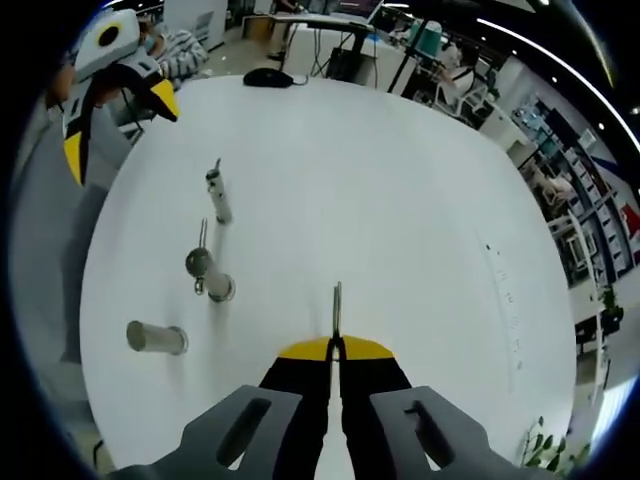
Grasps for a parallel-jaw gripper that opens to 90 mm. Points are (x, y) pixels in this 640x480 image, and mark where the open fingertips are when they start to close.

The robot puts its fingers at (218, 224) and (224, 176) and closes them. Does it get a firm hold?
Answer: Yes

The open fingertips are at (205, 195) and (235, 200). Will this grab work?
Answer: Yes

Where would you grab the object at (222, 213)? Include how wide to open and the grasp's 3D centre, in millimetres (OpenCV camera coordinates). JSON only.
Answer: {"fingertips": [[201, 205], [237, 192]], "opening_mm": 36, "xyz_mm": [-98, -40, 167]}

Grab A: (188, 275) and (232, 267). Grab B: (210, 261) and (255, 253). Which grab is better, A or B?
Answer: A

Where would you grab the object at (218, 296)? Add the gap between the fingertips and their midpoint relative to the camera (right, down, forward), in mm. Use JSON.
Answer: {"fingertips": [[191, 302], [233, 260]], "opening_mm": 46, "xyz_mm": [-86, 27, 135]}

